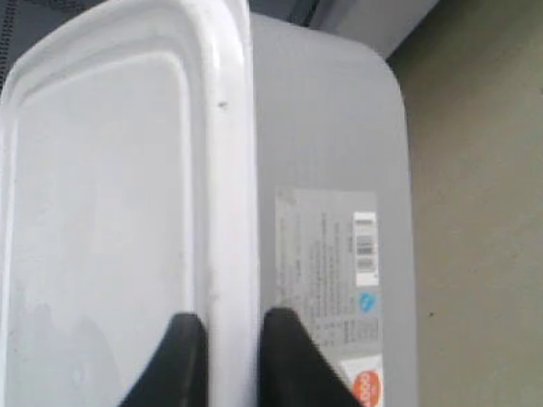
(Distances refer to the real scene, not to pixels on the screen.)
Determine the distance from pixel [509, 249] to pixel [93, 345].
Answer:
Approximately 16.5 cm.
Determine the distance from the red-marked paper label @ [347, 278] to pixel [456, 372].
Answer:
Approximately 14.4 cm.
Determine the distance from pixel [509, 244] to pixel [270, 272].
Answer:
Approximately 16.0 cm.
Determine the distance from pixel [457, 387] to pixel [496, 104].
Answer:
Approximately 11.4 cm.
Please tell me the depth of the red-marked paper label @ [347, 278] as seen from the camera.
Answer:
Approximately 14.2 cm.
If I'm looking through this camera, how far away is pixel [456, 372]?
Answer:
Approximately 26.6 cm.
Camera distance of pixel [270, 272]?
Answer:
Approximately 12.6 cm.
